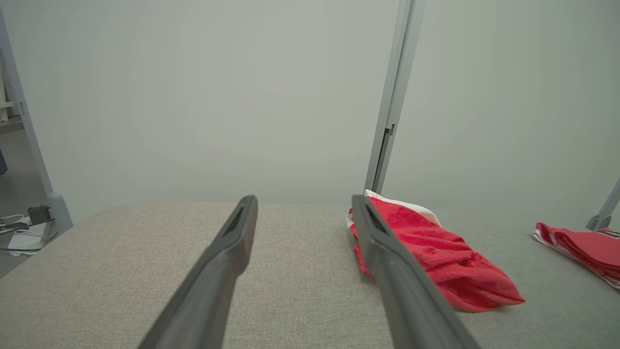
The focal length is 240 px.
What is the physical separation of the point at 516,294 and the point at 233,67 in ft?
2.192

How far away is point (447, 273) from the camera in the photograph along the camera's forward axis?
24.8cm

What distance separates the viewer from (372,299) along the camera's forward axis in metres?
0.262

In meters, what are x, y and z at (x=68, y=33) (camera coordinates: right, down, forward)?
(-0.551, -0.313, 0.510)

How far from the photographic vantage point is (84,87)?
22.09 inches

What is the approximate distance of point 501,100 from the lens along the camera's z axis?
70.3 cm

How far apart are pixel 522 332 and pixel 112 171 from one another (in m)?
0.901

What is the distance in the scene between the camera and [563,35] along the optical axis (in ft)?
2.076

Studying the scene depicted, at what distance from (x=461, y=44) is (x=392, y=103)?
237 millimetres

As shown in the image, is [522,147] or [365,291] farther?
[522,147]

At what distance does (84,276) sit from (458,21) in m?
0.907

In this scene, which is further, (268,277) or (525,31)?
(525,31)

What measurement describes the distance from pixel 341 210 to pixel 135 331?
0.344 meters

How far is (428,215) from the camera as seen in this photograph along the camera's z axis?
1.187ft

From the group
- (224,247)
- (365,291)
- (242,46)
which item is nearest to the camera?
(224,247)

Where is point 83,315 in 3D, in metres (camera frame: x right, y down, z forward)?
(-0.221, 0.143, 0.220)

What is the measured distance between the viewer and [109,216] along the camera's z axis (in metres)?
0.404

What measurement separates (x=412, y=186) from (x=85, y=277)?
32.21 inches

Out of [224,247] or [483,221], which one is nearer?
[224,247]

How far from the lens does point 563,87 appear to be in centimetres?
69.1

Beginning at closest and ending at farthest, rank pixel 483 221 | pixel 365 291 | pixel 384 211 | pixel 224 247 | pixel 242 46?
pixel 224 247 → pixel 365 291 → pixel 384 211 → pixel 483 221 → pixel 242 46

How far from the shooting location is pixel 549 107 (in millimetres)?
716

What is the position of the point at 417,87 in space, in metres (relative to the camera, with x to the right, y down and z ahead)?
(0.310, -0.236, 0.678)
